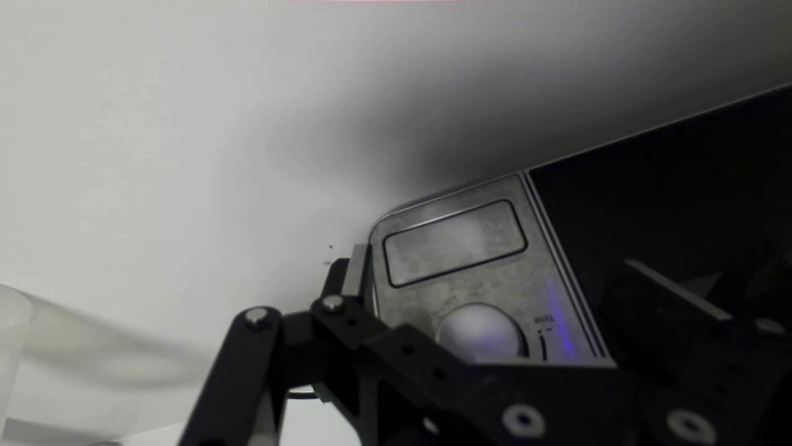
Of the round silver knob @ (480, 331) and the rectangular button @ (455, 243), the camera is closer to the round silver knob.
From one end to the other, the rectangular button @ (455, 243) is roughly 5.9 cm.
